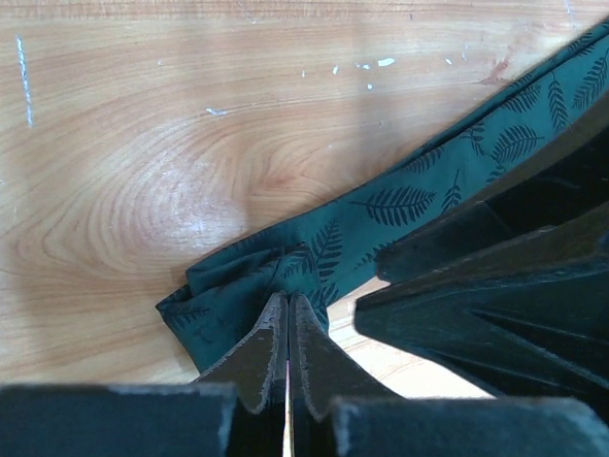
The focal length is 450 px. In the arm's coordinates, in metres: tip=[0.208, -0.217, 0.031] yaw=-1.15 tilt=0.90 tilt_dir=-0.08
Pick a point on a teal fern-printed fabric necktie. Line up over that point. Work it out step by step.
Teal fern-printed fabric necktie: at (308, 257)
Spot straight below the gripper: (256, 289)
Gap right in the picture ≈ 0.015 m
Gap up in the picture ≈ 0.013 m
Picture right, in the arm's axes = (cos(yaw), sin(yaw)) = (cos(-1.15), sin(-1.15)) = (0.408, -0.913)
Picture up, in the arm's axes = (-sin(yaw), cos(yaw)) = (0.913, 0.408)
Move = gap right * picture right + gap up * picture up = 0.015 * (0.408, -0.913) + 0.013 * (0.913, 0.408) = (0.018, -0.008) m
New position = tip + move = (0.208, -0.217) + (0.018, -0.008) = (0.226, -0.225) m
Length of the move = sqrt(0.018^2 + (-0.008)^2) = 0.01970 m
Lined up before the move (within 0.02 m)? 0.01970 < 0.02, so yes
